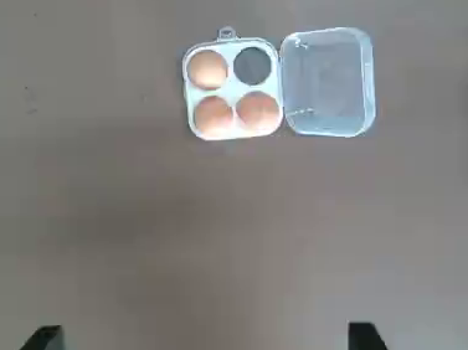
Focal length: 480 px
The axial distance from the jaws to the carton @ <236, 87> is 0.37 m.
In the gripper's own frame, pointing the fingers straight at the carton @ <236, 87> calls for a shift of 0.01 m to the right and 0.09 m up.
